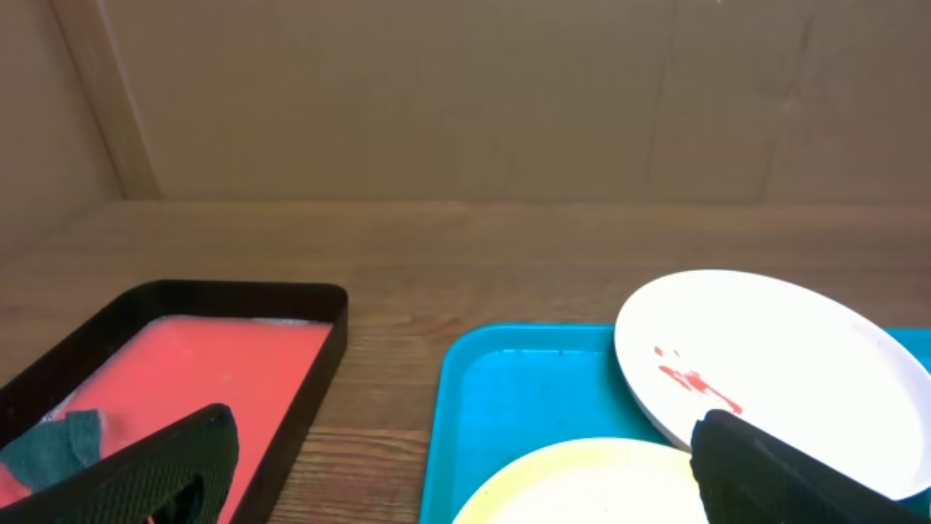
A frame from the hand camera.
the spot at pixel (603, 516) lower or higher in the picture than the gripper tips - lower
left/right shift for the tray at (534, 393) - 1.8 inches right
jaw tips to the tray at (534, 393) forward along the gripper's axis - 7.0 inches
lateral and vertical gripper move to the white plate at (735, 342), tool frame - 7.7 inches right and 5.1 inches down
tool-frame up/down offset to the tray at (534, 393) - 5.8 inches down
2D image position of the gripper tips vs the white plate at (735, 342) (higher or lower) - lower
